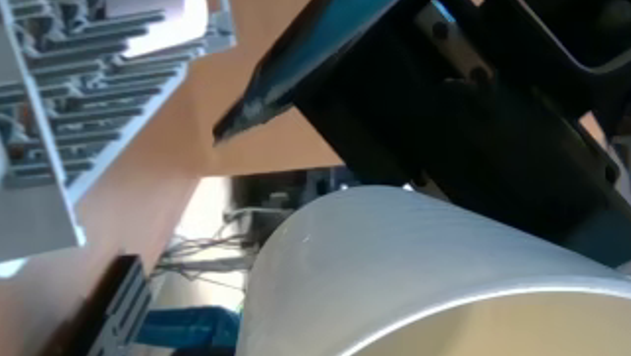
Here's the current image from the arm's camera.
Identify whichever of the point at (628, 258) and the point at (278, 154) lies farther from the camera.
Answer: the point at (278, 154)
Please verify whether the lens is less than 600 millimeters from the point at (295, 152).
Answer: nope
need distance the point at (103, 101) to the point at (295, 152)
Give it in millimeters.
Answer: 417 millimeters
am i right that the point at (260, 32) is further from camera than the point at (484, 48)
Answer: yep
